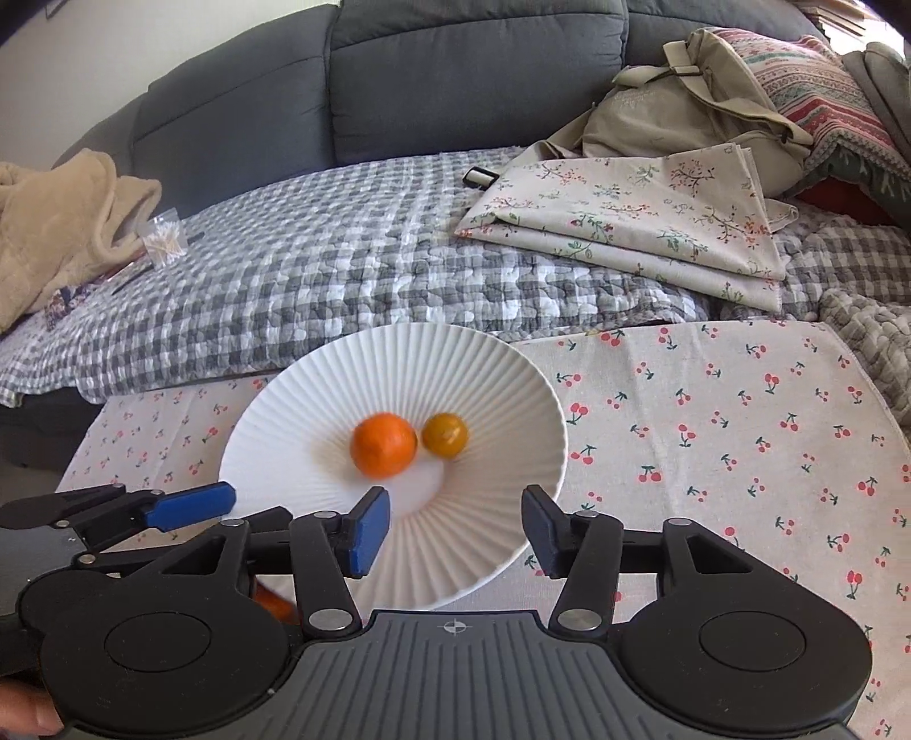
With fingers that open to 100 millimetres, is the orange tomato at pixel 384,440 too wide for the gripper to close around it?
a: Yes
b: No
Answer: b
what's the camera-frame offset from the ribbed white plate at pixel 454,535 to the orange tomato at pixel 384,440 (left/right, up/down, forward/back)?
a: right: 43 millimetres, up: 47 millimetres, forward: 39 millimetres
b: right: 43 millimetres, down: 47 millimetres, forward: 39 millimetres
c: left: 43 millimetres, down: 47 millimetres, forward: 39 millimetres
d: left: 43 millimetres, up: 47 millimetres, forward: 39 millimetres
Answer: d
